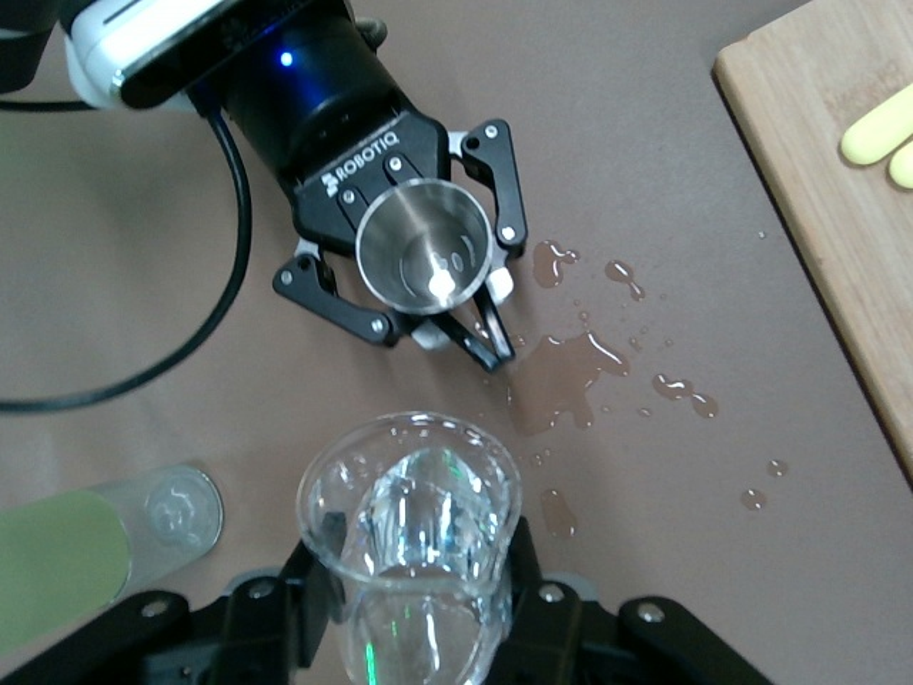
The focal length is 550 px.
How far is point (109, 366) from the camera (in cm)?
42.7
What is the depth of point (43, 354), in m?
0.44
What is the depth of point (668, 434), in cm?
32.1
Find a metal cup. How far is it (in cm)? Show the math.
Pixel: (422, 241)
Edge pixels: (359, 268), (488, 225)
Apparent size = sqrt((488 - 359)**2 + (268 - 225)**2) = 136 px
Physical size ~ 4.6 cm
Depth = focal length * physical size / apparent size = 550 * 4.6 / 136 = 18.6 cm
